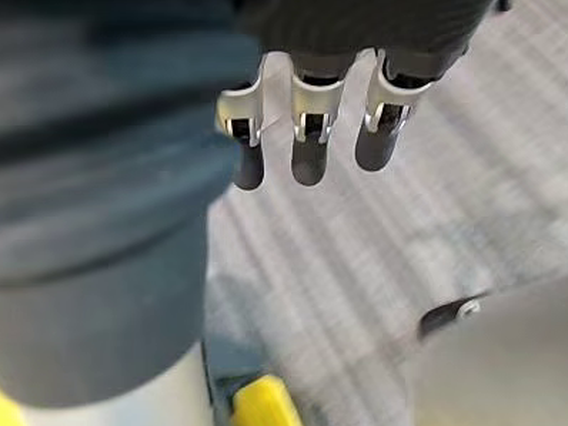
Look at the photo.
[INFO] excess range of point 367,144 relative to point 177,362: 102 millimetres
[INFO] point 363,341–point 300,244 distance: 169 millimetres
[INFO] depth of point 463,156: 613 millimetres
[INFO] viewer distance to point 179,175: 57 millimetres
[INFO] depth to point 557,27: 612 millimetres
